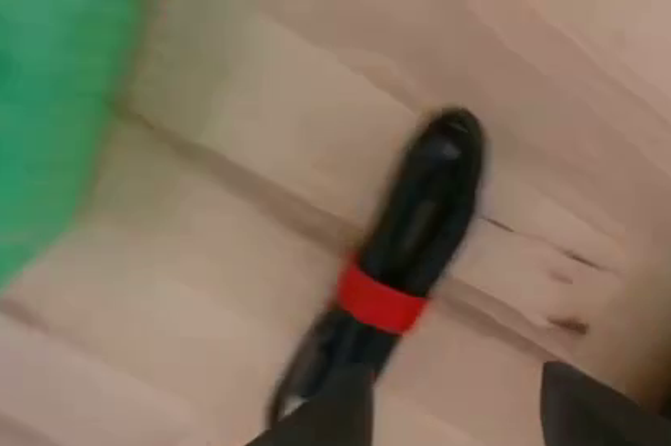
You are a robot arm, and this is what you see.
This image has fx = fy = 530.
- The distance from the gripper fingertips to the green basket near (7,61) is what?
- About 6.4 in.
